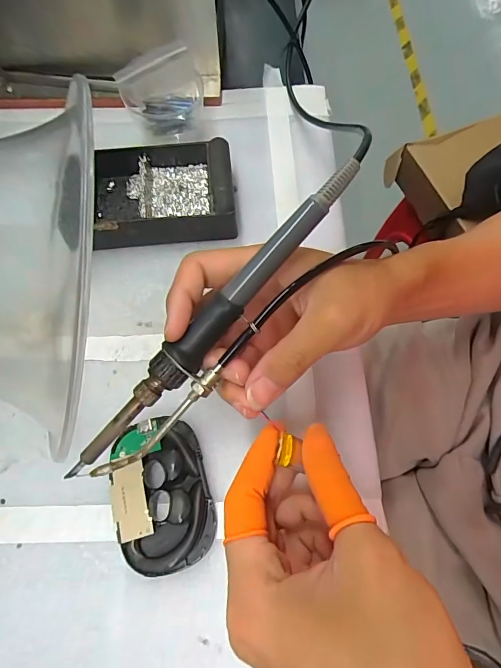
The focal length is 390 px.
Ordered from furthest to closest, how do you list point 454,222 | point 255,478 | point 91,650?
point 454,222
point 91,650
point 255,478

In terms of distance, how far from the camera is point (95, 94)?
362mm

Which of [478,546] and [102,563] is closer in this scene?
[102,563]

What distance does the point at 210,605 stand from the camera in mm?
214

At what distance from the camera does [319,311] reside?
19.6 cm

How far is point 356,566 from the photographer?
14.6 cm

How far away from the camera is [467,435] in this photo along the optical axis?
0.352m

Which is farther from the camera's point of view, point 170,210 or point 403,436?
point 403,436

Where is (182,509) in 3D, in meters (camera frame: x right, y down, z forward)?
(-0.038, 0.098, 0.218)

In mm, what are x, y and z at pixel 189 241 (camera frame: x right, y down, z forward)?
(-48, -72, 305)

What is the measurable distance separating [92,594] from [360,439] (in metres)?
0.179

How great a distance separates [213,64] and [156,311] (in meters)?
0.246

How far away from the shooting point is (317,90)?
1.203 ft

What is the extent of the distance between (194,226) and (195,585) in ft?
0.754

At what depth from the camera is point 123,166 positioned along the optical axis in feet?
1.046

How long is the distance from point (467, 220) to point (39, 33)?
58.4cm

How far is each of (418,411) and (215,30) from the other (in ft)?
1.264

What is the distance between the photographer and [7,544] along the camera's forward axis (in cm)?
22.6

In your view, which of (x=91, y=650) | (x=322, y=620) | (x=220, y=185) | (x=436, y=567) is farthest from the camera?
(x=436, y=567)

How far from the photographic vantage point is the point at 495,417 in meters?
0.349

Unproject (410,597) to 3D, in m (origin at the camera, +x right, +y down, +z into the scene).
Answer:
(0.057, 0.094, 0.139)

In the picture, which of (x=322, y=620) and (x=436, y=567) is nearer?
(x=322, y=620)

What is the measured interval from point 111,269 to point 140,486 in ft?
0.528
